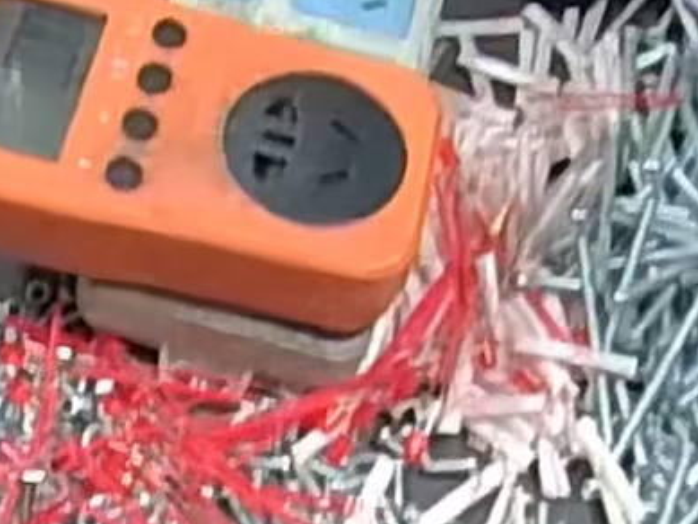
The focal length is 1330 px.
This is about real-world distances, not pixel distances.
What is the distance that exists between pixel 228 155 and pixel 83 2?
55mm

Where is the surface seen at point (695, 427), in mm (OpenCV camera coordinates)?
(88, 43, 361)

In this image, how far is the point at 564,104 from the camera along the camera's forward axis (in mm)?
410

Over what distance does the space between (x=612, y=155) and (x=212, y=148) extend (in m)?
0.138

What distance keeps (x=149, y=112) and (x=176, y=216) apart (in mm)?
29

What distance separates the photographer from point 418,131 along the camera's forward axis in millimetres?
318

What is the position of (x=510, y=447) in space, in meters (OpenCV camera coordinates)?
(0.041, 0.048, 0.354)

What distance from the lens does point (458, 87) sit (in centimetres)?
41.3

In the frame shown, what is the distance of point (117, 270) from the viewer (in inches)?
12.01

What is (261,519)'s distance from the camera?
33.5cm

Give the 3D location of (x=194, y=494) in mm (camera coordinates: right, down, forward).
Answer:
(-39, 59, 333)

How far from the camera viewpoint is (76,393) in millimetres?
341

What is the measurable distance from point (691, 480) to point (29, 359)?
0.172m

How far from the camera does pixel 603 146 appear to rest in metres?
0.400

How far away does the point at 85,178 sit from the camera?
293 mm

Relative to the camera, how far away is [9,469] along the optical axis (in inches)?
13.08
